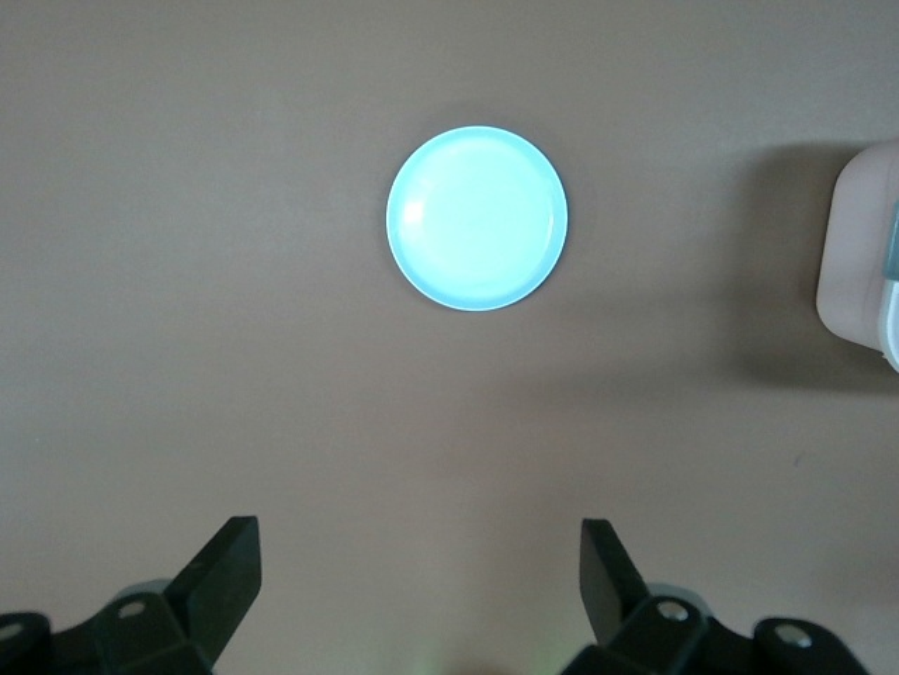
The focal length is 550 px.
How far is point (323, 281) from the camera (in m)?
0.596
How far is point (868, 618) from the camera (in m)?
0.638
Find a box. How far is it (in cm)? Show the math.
Pixel: (857, 259)
Edges: (857, 155), (857, 343)
Apparent size = 343 - 155 = 188 px
Real size ≈ 18.0 cm
Distance from the camera = focal length × real size / apparent size = 550 × 18.0 / 188 = 52.7 cm
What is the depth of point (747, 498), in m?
0.618
